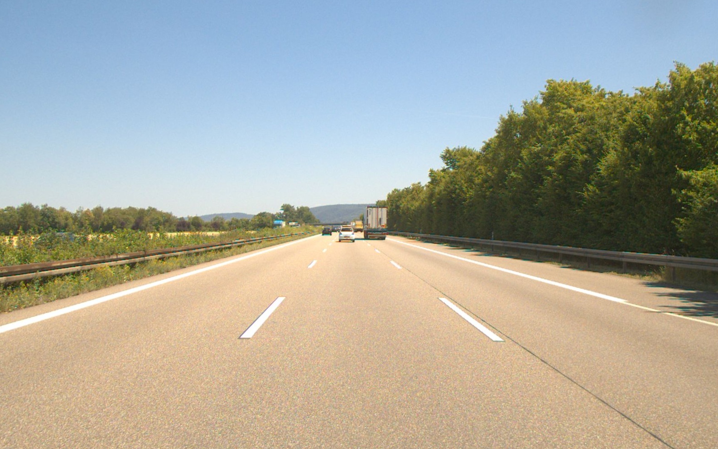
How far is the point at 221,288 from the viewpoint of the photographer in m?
18.3

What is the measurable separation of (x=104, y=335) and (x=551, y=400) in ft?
21.1

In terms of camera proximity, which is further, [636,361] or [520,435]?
[636,361]

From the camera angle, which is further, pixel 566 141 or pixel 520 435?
pixel 566 141

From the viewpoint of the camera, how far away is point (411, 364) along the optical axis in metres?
8.14

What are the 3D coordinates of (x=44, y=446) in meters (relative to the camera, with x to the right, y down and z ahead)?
(-2.15, 1.45, 5.03)

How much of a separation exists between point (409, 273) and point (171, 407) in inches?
734

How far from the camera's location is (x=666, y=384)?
23.7ft

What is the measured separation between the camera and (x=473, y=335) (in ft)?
34.4

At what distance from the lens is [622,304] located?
14.8 metres

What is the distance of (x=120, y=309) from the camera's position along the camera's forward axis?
13.5 meters

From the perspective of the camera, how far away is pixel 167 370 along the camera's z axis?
25.4 feet

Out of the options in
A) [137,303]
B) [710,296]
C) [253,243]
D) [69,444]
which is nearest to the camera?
[69,444]

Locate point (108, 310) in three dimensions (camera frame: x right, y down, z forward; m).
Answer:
(-4.58, 1.49, 13.43)

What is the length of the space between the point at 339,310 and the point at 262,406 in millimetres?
7317

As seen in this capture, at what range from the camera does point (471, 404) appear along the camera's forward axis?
6.36 metres

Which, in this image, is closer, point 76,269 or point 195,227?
point 76,269

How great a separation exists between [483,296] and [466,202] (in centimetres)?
5356

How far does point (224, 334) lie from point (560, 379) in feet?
16.1

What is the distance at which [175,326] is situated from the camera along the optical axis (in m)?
11.2

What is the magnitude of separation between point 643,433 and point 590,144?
30.3 metres

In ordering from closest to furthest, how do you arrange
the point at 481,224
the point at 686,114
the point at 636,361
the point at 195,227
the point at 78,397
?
1. the point at 78,397
2. the point at 636,361
3. the point at 686,114
4. the point at 195,227
5. the point at 481,224

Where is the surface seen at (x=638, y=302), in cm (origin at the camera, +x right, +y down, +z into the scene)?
(585, 155, 1530)
